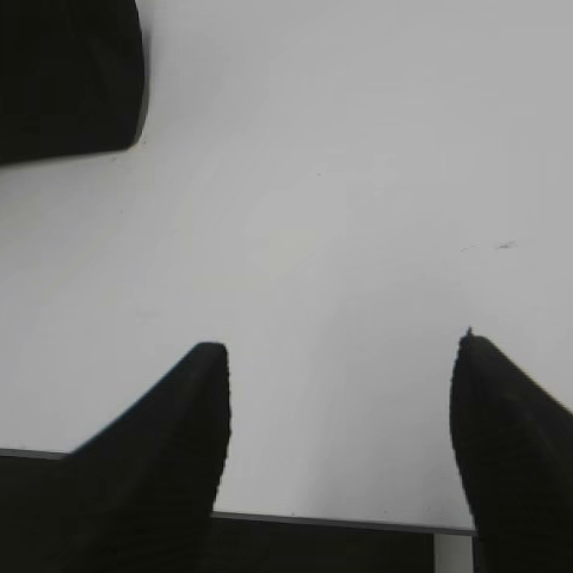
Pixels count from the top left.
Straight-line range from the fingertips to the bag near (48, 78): 35.2 centimetres.
